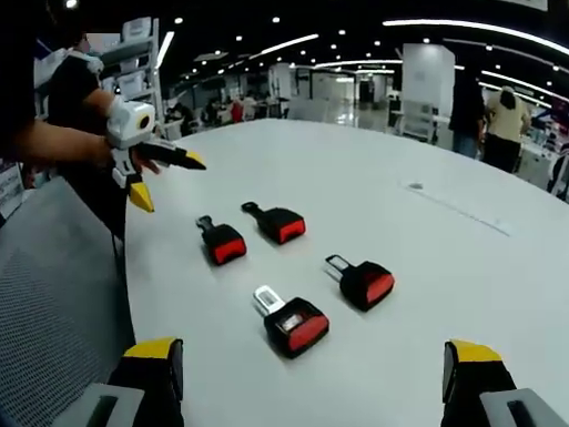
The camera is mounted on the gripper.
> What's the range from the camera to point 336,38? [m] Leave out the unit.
5.027
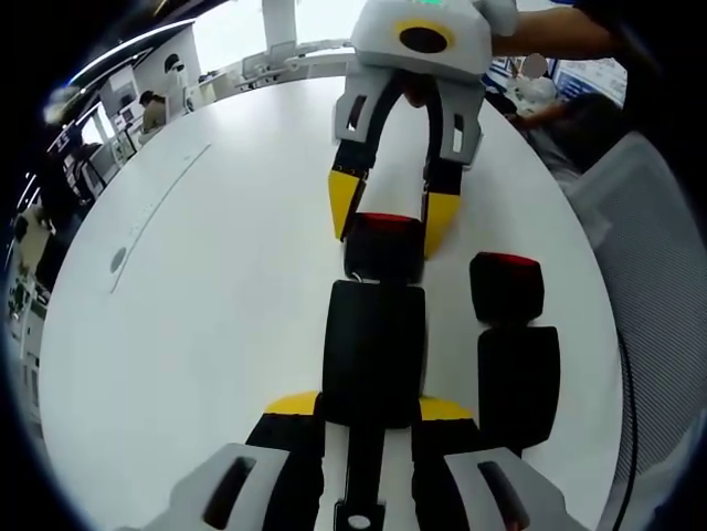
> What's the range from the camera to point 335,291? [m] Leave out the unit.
0.122
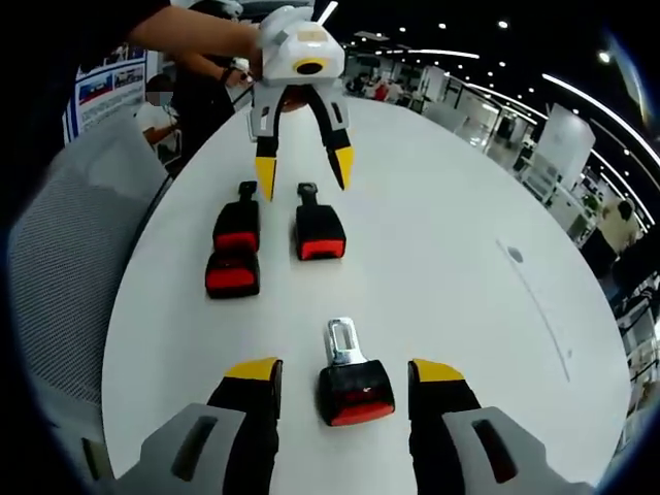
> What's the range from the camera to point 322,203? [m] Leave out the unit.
0.308
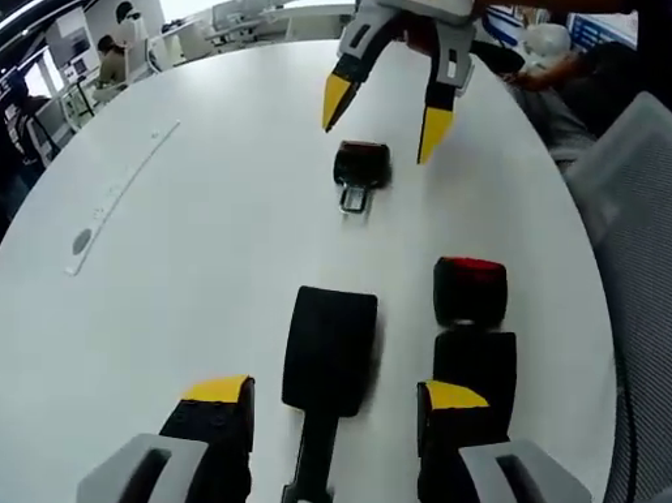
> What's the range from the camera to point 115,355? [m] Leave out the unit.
0.169
